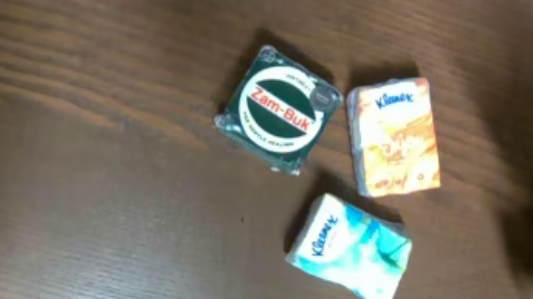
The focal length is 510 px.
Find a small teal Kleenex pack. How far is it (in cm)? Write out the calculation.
Position in the image: (350, 250)
Edges: (305, 225), (401, 272)
Span in the image = sqrt((401 - 305)^2 + (272 - 225)^2) = 107 px
Actual span: about 7.2 cm
Distance from the camera = focal length * actual span / span in the image = 510 * 7.2 / 107 = 34.3 cm
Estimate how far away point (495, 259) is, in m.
0.373
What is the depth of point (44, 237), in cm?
32.8
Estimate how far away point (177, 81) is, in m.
0.339
